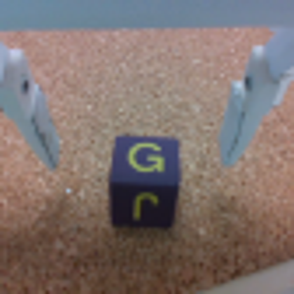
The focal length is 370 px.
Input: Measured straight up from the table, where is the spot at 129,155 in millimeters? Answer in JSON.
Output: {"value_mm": 35}
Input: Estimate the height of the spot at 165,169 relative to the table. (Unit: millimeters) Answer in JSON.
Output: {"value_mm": 35}
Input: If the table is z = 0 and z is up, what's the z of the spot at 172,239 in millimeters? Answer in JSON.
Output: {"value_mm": 0}
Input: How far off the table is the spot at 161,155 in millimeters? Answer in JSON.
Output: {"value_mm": 35}
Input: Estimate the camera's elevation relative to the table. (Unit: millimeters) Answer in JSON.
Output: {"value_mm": 169}
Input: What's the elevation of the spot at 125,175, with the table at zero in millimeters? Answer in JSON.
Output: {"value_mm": 35}
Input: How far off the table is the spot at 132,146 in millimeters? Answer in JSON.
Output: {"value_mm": 35}
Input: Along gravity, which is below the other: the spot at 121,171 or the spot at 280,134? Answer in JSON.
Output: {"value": "spot at 280,134"}
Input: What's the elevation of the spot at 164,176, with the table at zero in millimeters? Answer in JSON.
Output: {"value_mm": 34}
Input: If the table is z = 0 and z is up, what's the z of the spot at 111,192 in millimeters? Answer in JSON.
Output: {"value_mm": 27}
